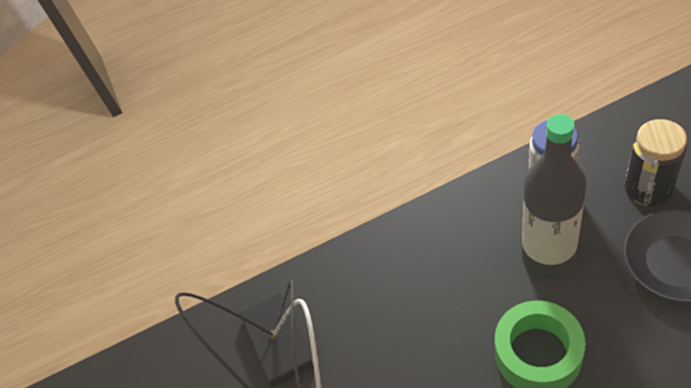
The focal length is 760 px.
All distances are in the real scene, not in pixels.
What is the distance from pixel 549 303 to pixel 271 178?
4.952 feet

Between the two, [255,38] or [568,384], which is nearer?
[568,384]

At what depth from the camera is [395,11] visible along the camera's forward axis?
2767mm

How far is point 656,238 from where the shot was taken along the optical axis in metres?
1.10

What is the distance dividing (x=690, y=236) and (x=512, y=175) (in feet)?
0.89

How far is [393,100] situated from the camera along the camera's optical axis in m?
2.53

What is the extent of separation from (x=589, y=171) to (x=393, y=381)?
1.481 feet

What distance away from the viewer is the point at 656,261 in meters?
1.08

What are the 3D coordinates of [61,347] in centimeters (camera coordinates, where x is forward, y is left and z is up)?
(220.2, 82.8, -45.0)

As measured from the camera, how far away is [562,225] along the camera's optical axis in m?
0.98

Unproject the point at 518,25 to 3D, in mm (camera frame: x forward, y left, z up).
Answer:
(2621, -591, 577)

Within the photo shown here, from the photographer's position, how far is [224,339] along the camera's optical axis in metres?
1.13

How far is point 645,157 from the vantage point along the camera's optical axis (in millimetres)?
1054

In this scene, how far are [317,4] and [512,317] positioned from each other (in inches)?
81.54

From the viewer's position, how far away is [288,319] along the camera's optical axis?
109.9 centimetres
